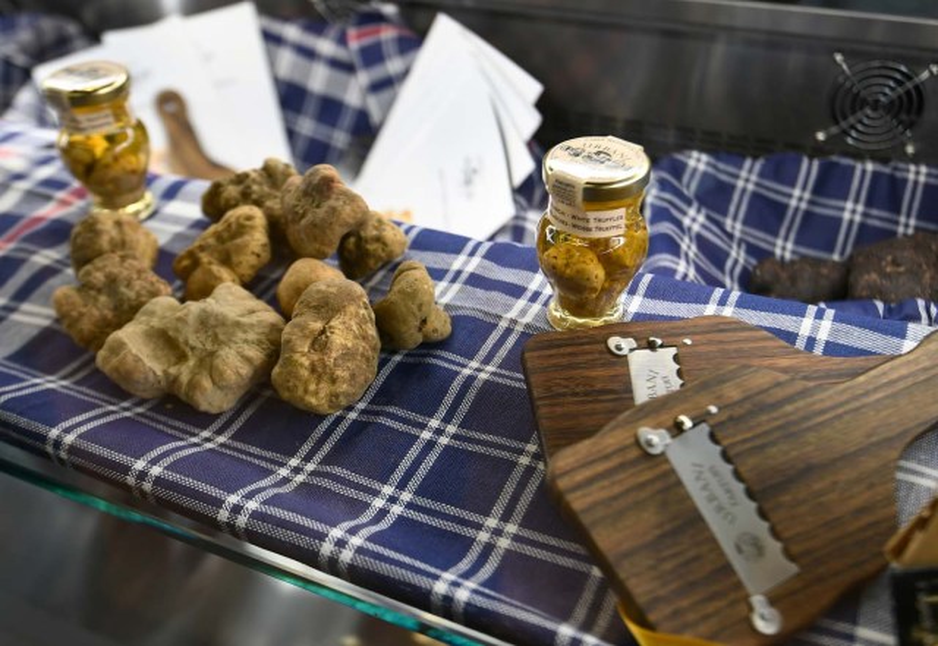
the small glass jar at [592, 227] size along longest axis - 3.0 inches
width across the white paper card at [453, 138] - 3.6 inches
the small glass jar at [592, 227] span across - 1.7 inches
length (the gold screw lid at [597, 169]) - 1.6 inches
